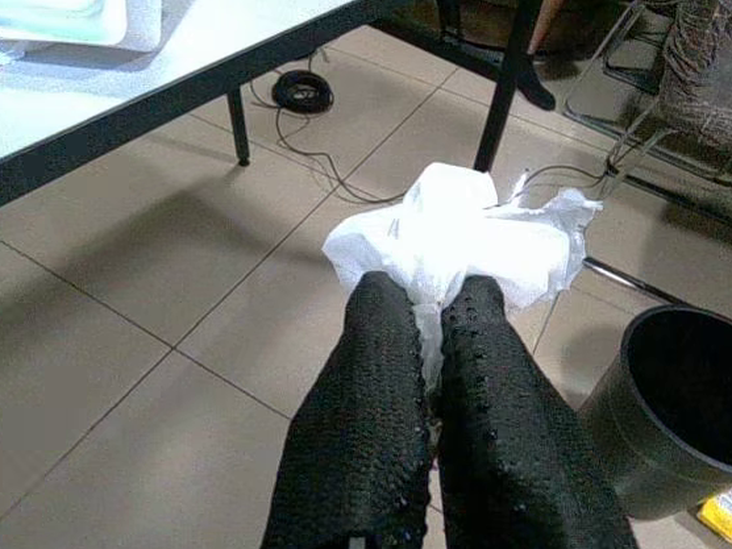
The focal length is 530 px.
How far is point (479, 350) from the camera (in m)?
0.07
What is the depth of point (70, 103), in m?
0.20
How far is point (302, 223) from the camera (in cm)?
111.5
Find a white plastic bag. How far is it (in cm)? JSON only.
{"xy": [450, 233], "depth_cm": 9.1}
